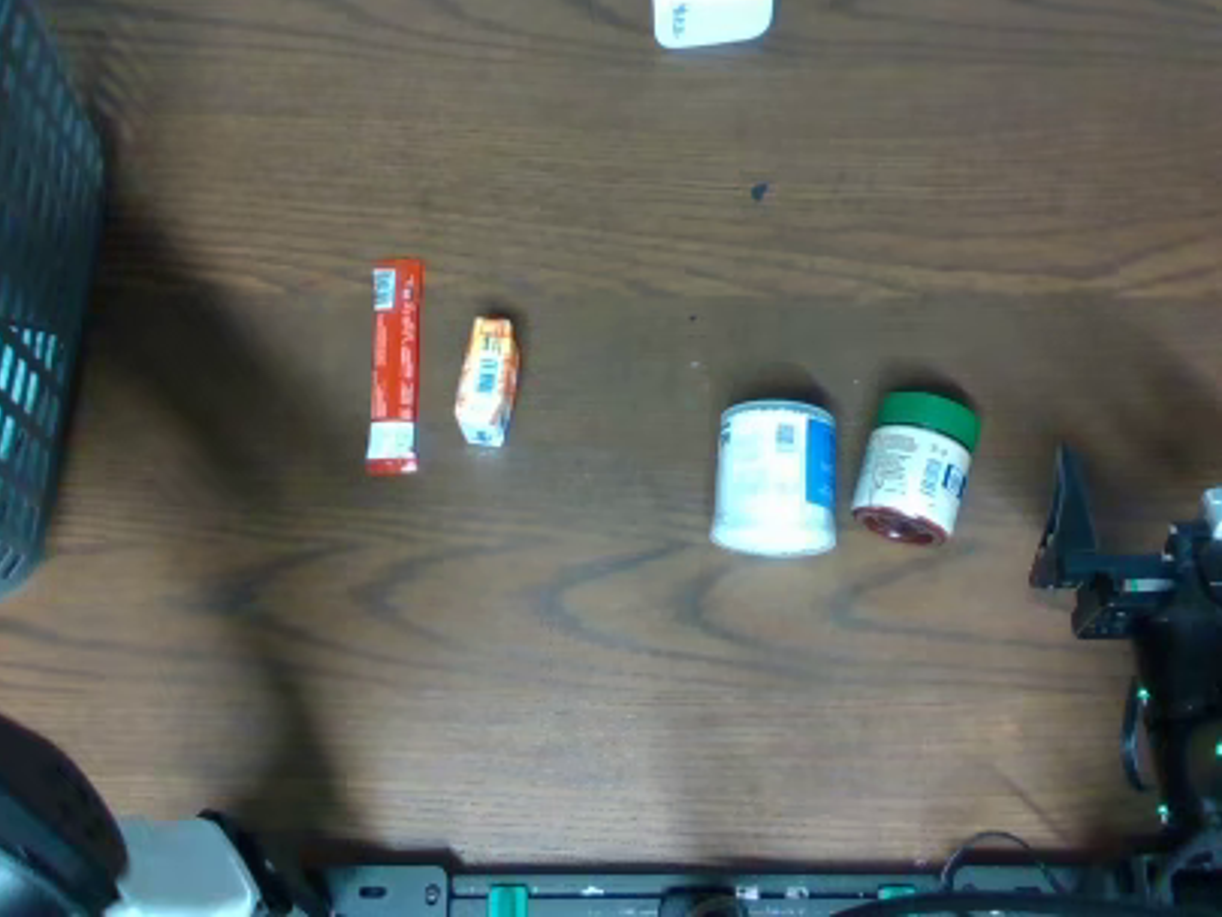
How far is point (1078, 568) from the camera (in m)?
0.71
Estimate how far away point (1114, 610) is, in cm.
70.5
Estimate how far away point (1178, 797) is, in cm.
66.8
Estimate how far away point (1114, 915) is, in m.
0.70
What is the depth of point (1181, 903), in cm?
64.4
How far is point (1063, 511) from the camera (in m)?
0.72
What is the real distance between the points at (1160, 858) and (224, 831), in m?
0.46
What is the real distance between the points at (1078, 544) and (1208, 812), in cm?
13.9
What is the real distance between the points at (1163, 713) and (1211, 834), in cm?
6.0
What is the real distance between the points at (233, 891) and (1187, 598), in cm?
49.0
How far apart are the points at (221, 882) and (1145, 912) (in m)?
0.44
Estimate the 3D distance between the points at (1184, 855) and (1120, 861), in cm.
8.2
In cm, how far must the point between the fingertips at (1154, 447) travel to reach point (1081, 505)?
7.1
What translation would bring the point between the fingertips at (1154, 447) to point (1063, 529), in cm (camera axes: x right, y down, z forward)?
-6.6, 4.0, -5.0
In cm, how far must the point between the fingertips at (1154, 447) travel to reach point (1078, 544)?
9.6
